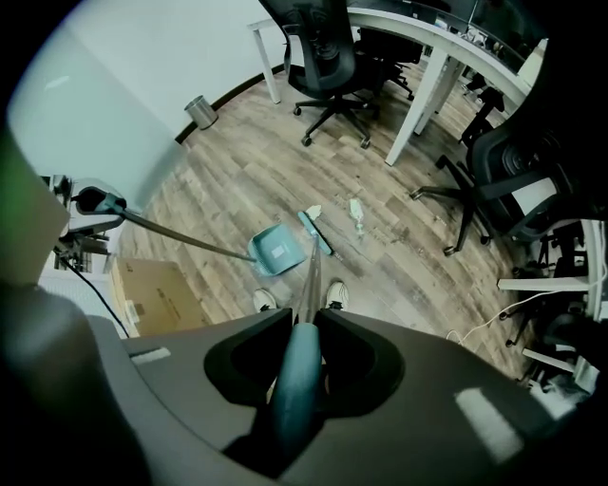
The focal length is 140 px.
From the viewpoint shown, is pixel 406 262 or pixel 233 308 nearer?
pixel 406 262

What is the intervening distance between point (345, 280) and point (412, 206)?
0.576m

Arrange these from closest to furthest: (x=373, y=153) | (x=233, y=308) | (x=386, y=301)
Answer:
(x=386, y=301), (x=233, y=308), (x=373, y=153)

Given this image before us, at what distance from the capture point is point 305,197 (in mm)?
788

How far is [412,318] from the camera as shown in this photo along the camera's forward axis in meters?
0.595

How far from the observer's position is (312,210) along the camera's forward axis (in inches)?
30.22

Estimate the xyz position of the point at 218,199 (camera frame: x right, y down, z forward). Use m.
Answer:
(-0.599, -0.269, 0.866)

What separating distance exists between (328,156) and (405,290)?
0.897 meters

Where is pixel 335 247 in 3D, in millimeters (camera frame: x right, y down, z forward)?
(147, 41, 718)

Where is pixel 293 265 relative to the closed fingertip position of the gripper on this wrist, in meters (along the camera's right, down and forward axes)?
(-0.062, 0.077, 0.597)

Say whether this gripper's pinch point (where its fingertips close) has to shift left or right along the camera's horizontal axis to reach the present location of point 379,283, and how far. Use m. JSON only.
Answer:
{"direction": "right", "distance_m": 0.371}

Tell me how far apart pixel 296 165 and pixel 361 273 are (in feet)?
2.411

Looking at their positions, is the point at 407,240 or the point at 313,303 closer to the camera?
the point at 313,303

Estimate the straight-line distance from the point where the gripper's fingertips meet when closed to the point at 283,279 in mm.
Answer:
646

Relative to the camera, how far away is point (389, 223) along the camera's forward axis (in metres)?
0.706

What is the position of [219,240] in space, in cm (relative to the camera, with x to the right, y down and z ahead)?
(-54.1, 0.8, 80.9)

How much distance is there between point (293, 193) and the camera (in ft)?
2.634

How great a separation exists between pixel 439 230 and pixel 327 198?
0.691m

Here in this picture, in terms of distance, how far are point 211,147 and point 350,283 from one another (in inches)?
59.42

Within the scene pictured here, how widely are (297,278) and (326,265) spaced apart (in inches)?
6.31

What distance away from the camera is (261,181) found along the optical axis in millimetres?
846

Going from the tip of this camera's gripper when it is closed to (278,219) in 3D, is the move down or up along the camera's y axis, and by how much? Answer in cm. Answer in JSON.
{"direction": "up", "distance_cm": 16.2}

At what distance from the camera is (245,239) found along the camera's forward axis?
787mm

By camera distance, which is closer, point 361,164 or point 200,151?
point 361,164

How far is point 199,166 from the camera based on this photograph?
969 mm

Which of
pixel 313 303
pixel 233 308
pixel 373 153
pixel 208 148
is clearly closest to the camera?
pixel 313 303

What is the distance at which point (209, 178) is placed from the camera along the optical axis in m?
0.918
